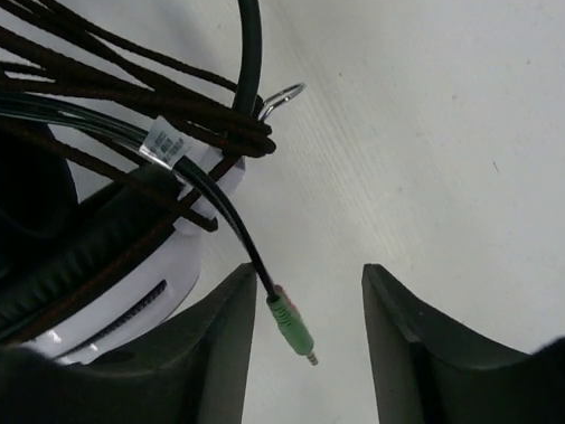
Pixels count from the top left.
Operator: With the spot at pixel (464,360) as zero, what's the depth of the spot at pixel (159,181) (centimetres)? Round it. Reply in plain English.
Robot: It's 9 centimeters deeper.
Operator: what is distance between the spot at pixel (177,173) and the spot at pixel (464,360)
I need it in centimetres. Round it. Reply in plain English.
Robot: About 11 centimeters, straight-line.
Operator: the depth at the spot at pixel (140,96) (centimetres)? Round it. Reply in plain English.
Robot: It's 15 centimeters away.
